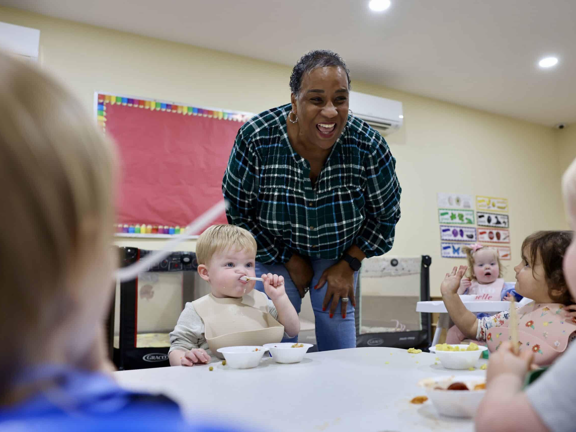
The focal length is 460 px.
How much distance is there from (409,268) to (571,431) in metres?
2.65

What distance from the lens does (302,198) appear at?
167 cm

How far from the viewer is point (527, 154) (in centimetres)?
548

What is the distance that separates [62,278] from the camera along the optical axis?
1.03 feet

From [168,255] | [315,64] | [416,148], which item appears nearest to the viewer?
[315,64]

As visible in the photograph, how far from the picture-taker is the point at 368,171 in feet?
5.56

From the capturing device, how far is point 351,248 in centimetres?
175

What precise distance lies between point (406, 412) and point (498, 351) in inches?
6.6

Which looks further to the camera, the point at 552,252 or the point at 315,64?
the point at 315,64

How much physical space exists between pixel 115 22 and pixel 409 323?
2.90m

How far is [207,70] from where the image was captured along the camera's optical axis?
3672 mm

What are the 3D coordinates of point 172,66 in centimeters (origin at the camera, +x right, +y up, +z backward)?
(-89, 114, -354)

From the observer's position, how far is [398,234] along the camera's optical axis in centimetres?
442

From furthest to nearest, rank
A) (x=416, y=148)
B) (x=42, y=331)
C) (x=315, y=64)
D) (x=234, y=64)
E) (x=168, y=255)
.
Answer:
(x=416, y=148), (x=234, y=64), (x=168, y=255), (x=315, y=64), (x=42, y=331)

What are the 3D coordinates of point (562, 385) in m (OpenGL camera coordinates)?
(0.26, -0.16, -0.43)

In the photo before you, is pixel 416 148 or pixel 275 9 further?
pixel 416 148

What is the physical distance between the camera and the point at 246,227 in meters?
1.73

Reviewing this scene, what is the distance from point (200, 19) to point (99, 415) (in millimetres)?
3356

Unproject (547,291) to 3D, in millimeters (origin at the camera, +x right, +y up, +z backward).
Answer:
(785, -227, -1365)

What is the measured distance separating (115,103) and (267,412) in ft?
10.0

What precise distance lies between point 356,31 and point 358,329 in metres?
2.18

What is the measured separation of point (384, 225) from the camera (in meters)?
1.78

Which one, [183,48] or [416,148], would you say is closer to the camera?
[183,48]
